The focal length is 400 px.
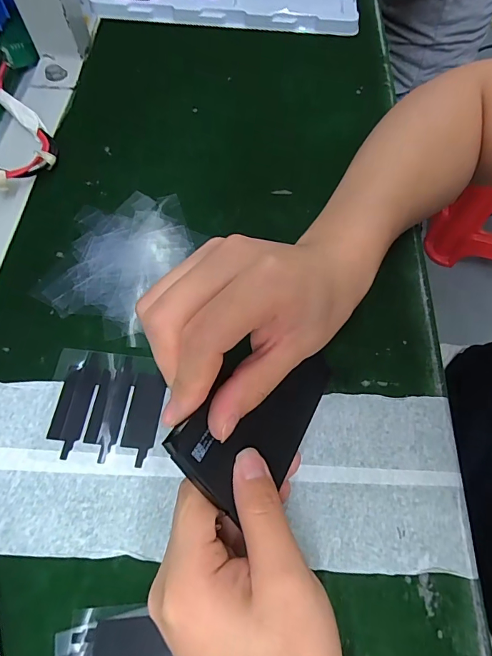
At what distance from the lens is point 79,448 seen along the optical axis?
0.789 feet

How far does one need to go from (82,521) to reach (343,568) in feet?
0.452

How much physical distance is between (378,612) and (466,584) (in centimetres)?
4.8

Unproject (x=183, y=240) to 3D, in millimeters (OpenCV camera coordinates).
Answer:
(-44, -65, 296)

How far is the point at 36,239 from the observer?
11.72 inches

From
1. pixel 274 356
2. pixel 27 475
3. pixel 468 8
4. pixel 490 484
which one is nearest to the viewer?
pixel 274 356

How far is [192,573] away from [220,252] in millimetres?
123

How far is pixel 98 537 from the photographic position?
0.727 feet

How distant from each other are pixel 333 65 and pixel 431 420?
34.9cm

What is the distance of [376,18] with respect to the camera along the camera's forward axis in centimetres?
41.5

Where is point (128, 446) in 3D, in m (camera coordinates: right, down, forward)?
(-0.065, 0.067, 0.240)

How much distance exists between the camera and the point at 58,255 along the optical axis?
295 mm

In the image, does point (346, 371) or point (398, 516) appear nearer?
point (398, 516)

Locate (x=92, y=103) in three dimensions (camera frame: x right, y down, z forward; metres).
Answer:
(-0.137, -0.204, 0.367)

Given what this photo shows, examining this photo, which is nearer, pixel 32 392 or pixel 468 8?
pixel 32 392

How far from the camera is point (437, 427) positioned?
23.7 centimetres

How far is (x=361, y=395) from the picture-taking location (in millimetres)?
247

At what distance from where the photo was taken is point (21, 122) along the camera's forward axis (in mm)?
341

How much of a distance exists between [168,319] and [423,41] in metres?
0.752

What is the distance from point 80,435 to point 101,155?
0.740ft

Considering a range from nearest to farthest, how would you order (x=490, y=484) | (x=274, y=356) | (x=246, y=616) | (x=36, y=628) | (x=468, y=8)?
(x=246, y=616) < (x=274, y=356) < (x=36, y=628) < (x=490, y=484) < (x=468, y=8)

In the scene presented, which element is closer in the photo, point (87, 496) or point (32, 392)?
point (87, 496)

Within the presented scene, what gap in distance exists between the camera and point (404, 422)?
240 millimetres
